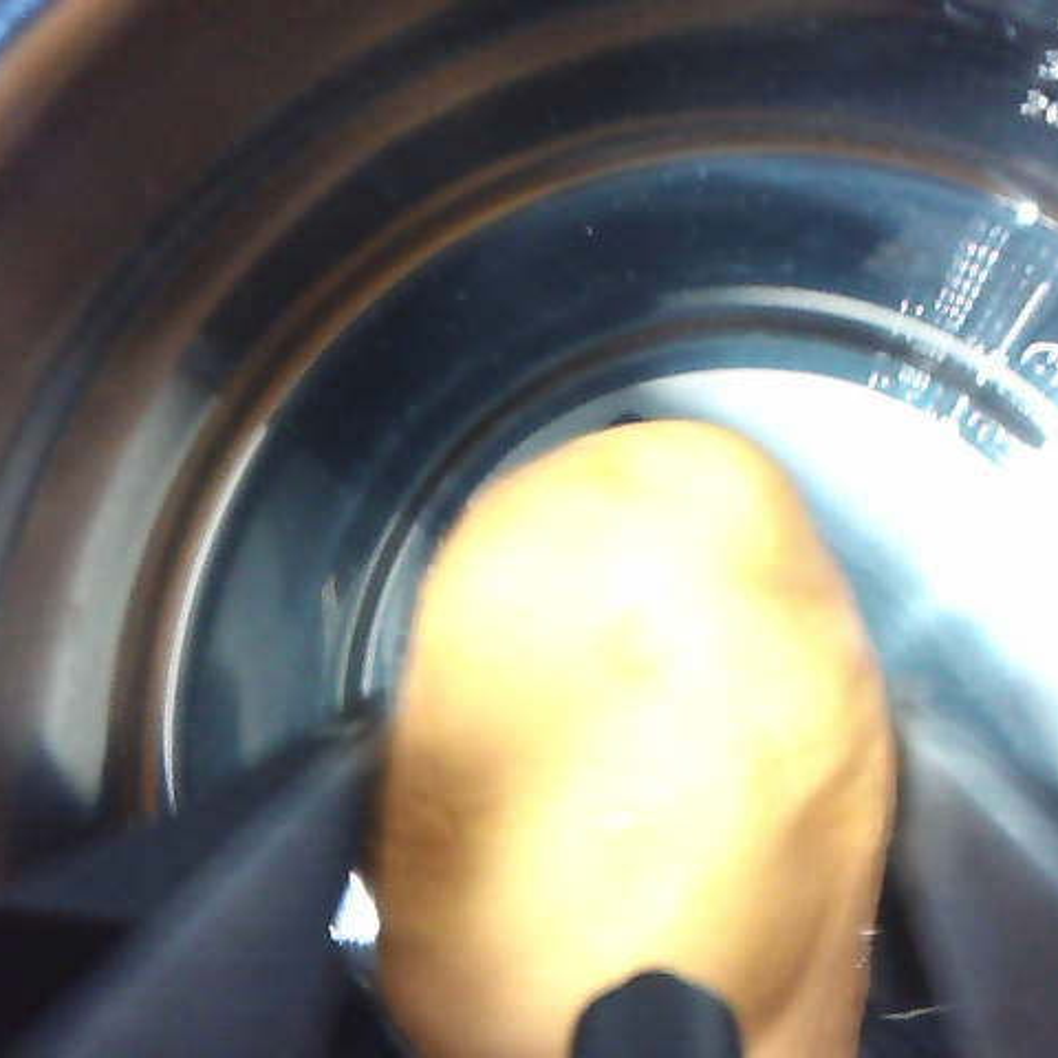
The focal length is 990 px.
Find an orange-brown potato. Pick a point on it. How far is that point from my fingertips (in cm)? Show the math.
Where the fingertips would meet: pixel (638, 717), depth: about 13.4 cm
Orange-brown potato: pixel (633, 728), depth: about 9.5 cm
Forward = object depth - fingertip depth = 9.5 - 13.4 = -3.9 cm
Right of the fingertips: about 0.0 cm
Down from the fingertips: about -0.6 cm
Straight-line distance = sqrt(forward^2 + right^2 + down^2) = sqrt((-3.9)^2 + 0.0^2 + (-0.6)^2) = 3.9 cm
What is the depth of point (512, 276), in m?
0.15
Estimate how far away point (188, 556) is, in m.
0.14
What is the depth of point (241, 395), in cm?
14.0
